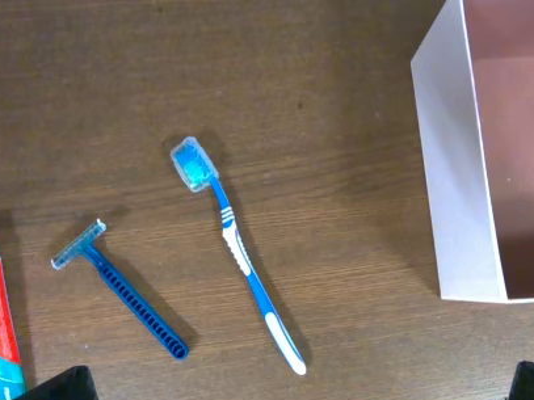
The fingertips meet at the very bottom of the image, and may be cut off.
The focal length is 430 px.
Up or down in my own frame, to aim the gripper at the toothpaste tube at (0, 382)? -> Down.
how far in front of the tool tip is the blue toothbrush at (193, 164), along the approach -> Roughly 229 mm.
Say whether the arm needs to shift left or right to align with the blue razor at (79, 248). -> Left.
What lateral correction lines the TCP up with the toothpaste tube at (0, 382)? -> Left by 205 mm.
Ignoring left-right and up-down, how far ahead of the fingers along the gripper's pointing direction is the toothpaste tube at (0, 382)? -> Roughly 139 mm.
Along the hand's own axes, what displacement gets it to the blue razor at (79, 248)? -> Left by 161 mm, down by 67 mm, forward by 195 mm.
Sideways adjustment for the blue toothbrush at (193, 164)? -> Left by 83 mm.
